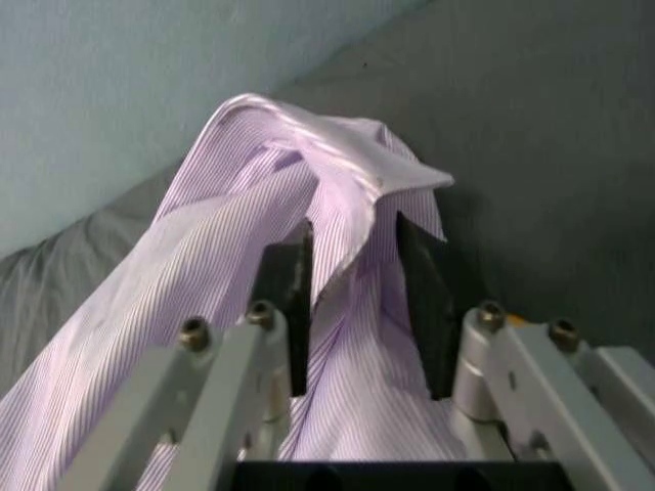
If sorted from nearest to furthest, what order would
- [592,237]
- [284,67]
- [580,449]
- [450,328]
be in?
[580,449] → [450,328] → [592,237] → [284,67]

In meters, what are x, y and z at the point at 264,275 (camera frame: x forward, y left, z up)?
(0.107, 0.019, -0.006)

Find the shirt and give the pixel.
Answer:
(338,246)

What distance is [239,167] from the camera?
9.05 inches

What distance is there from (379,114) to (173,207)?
0.16 m

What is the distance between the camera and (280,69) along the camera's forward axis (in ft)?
1.15

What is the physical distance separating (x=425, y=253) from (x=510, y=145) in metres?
0.12

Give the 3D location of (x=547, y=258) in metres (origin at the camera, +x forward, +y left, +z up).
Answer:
(0.168, -0.113, -0.003)

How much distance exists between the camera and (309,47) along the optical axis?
33.4 cm

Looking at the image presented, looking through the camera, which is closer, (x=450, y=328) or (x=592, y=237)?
(x=450, y=328)

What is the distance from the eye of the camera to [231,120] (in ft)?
0.70

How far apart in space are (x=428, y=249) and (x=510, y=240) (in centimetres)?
8.9

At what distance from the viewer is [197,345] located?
0.284 feet

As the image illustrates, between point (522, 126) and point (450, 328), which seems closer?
point (450, 328)

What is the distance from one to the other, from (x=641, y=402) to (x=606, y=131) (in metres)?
0.15

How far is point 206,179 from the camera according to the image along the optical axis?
0.23 metres

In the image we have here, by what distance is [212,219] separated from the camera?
0.20 meters

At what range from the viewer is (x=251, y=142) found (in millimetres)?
222
